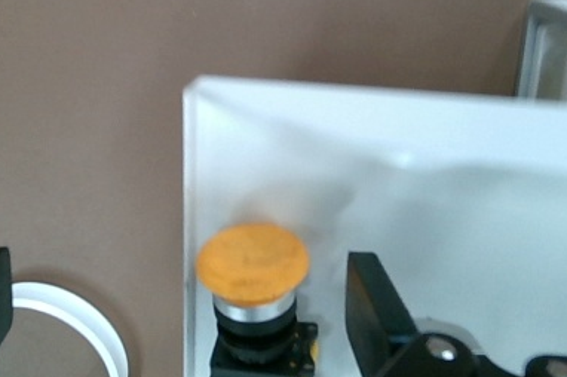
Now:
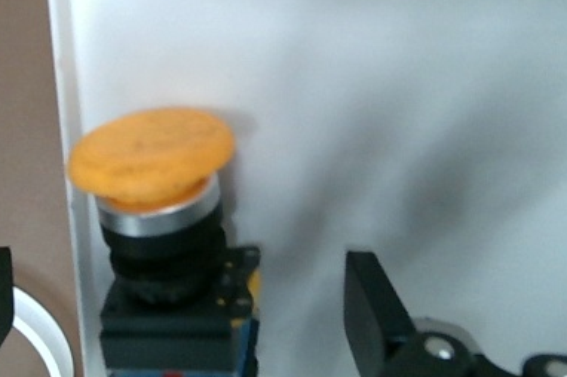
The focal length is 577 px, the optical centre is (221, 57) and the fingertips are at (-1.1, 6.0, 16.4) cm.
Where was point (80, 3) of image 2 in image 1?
[203, 149]
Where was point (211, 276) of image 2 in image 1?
[287, 348]
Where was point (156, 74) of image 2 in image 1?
[253, 193]
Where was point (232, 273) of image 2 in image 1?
[299, 343]
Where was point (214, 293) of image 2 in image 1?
[288, 359]
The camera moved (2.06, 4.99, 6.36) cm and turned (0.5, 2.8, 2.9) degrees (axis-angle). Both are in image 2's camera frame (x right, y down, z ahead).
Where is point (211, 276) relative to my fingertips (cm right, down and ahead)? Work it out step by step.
Match in image 1: (287, 348)
Lens distortion: small
Corrected for the turn = (287, 348) rotated by (-0.5, -2.8, -2.9) degrees = (274, 350)
Parallax in y = 350 - 276 = 74 px
Pixels from centre = 350 - 57 = 293 px
Depth = (focal length * move down - pixels from centre * move ahead) / parallax = (577 * 4.99 - 293 * 6.36) / 74 = (2879.23 - 1863.48) / 74 = 1015.75 / 74 = 13.7 cm
Right of the camera = (x - centre x) * depth / focal length = (211 - 221) * 13.7 / 577 = -0.2 cm
Down from the camera = (y - centre y) * depth / focal length = (276 - 57) * 13.7 / 577 = 5.2 cm
Offset = (right, down, depth) - fingertips = (-0.2, 5.2, 13.7) - (-1.1, 6.0, 16.4) = (0.9, -0.8, -2.7) cm
Between the fingers? yes
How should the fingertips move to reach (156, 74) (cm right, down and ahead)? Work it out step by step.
Match in image 1: (253, 193)
Lens distortion: small
Corrected for the turn = (253, 193) rotated by (-0.5, -2.8, -2.9) degrees = (232, 197)
Parallax in y = 197 - 74 = 123 px
Pixels from centre = 197 - 57 = 140 px
Depth = (focal length * move down - pixels from centre * move ahead) / parallax = (577 * 4.99 - 140 * 6.36) / 123 = (2879.23 - 890.4) / 123 = 1988.83 / 123 = 16.2 cm
Right of the camera = (x - centre x) * depth / focal length = (156 - 221) * 16.2 / 577 = -1.8 cm
Down from the camera = (y - centre y) * depth / focal length = (74 - 57) * 16.2 / 577 = 0.5 cm
Offset = (right, down, depth) - fingertips = (-1.8, 0.5, 16.2) - (-1.1, 6.0, 16.4) = (-0.7, -5.5, -0.2) cm
Between the fingers? no
